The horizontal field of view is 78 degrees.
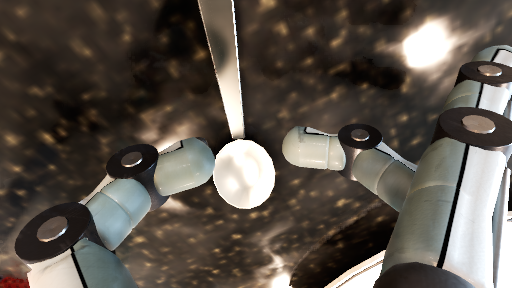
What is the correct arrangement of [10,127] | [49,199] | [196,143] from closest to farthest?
[196,143], [10,127], [49,199]

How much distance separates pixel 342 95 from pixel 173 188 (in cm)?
8.1

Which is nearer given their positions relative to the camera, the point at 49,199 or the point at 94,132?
the point at 94,132

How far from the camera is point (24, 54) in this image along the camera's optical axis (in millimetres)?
112

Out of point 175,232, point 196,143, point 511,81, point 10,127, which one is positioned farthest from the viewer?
point 175,232

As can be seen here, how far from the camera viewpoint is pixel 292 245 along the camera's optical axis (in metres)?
0.201

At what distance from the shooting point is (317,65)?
127mm

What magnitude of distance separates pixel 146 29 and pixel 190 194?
0.277 ft

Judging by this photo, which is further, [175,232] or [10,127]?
[175,232]

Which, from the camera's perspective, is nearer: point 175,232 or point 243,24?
point 243,24

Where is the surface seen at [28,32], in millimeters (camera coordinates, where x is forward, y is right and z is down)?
(108, -77, -38)

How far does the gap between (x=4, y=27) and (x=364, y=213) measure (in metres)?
0.189

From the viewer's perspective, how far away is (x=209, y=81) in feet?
0.413

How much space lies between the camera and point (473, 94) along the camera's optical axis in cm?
7.6

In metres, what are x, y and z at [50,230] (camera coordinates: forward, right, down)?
(0.079, -0.051, 0.022)

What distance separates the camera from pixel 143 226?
6.86 inches

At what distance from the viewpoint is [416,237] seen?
48mm

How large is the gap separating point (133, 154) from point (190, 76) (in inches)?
1.58

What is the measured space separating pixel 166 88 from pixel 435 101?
0.392 feet

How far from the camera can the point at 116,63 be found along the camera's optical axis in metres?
0.117

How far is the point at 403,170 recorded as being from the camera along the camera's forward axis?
86 mm

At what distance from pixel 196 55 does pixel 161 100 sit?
24 millimetres

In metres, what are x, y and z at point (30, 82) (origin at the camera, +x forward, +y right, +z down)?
(0.118, -0.084, -0.023)
